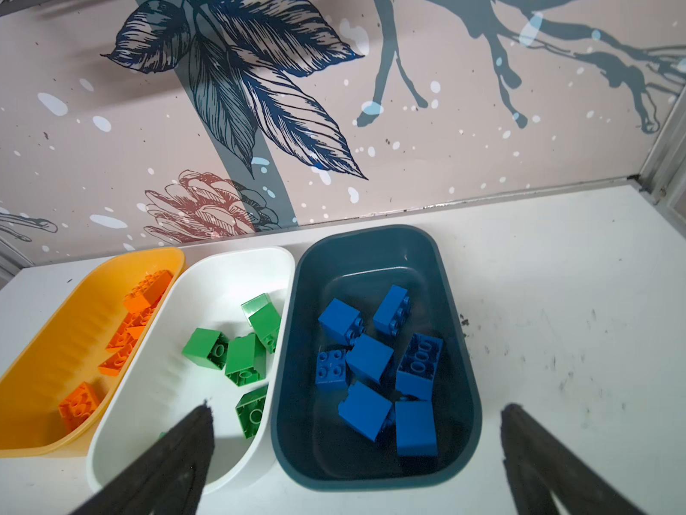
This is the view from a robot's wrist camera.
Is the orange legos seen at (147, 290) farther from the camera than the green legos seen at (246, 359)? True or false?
true
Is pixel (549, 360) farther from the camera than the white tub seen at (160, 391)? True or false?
false
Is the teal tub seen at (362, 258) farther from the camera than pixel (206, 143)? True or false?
false
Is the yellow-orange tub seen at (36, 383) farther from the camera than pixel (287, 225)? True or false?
false
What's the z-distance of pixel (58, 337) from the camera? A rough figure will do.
39 centimetres
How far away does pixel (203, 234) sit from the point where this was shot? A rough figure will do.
58 centimetres
